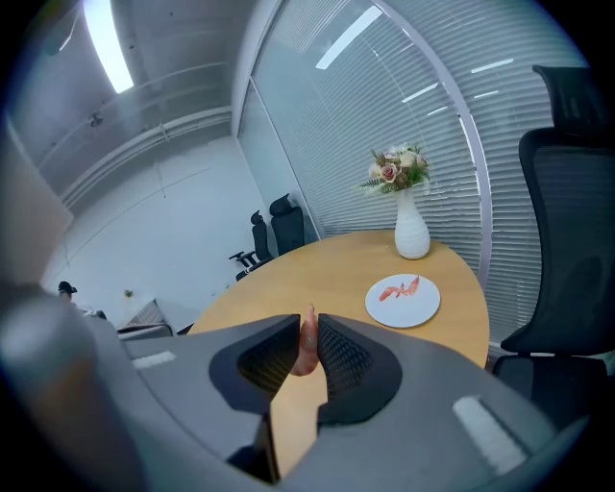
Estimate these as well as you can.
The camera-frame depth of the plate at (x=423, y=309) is 8.3 in.
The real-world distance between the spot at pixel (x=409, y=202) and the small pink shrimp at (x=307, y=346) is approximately 15.9 in.
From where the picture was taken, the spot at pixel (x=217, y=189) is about 76.6 in away.
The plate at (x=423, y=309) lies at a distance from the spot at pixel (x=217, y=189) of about 100.5 in.
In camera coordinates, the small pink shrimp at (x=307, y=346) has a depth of 3.8 in.
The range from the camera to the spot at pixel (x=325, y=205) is 40.5 in.
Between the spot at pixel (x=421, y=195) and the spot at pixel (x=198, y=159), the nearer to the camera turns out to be the spot at pixel (x=421, y=195).
